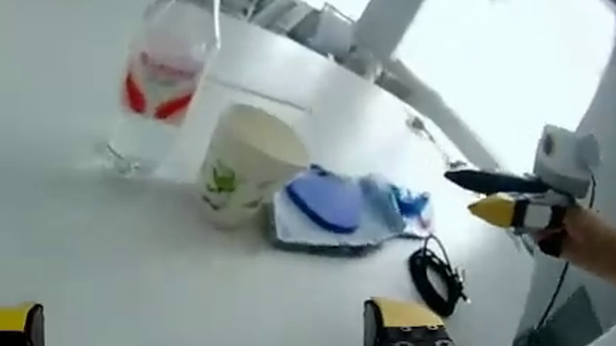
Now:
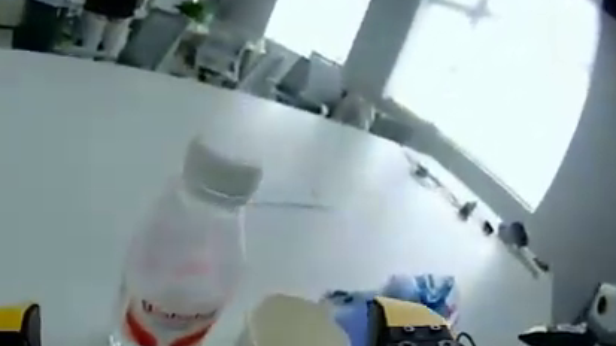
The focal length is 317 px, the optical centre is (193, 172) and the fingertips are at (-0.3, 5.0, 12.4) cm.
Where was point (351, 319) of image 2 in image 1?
[323, 185]
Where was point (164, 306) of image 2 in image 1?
[156, 57]
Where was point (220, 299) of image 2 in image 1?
[199, 62]
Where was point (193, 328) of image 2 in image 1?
[177, 90]
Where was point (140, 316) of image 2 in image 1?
[137, 73]
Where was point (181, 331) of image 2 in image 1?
[167, 91]
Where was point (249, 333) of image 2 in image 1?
[221, 127]
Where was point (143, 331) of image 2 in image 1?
[137, 91]
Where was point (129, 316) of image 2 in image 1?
[128, 80]
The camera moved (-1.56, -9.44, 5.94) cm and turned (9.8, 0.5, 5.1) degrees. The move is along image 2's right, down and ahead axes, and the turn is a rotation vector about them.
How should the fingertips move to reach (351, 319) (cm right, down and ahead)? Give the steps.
In image 1: (323, 185)
Lens distortion: too large to triangulate
Depth ≈ 27.8 cm
Right of the camera ≈ 16.6 cm
Down from the camera ≈ 15.5 cm
From the fingertips = (right, down, depth) − fingertips = (16.6, 15.5, 27.8) − (-0.3, 5.0, 12.4) = (16.9, 10.5, 15.4) cm
Would closing now pinch that exact spot? no
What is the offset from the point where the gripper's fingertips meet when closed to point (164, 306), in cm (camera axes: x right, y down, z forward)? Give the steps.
In image 1: (156, 57)
Lens distortion: too large to triangulate
Depth ≈ 13.3 cm
Right of the camera ≈ -1.3 cm
Down from the camera ≈ 6.0 cm
From the fingertips = (right, down, depth) − fingertips = (-1.3, 6.0, 13.3) − (-0.3, 5.0, 12.4) = (-1.0, 1.0, 0.9) cm
Would closing now pinch that exact spot? maybe
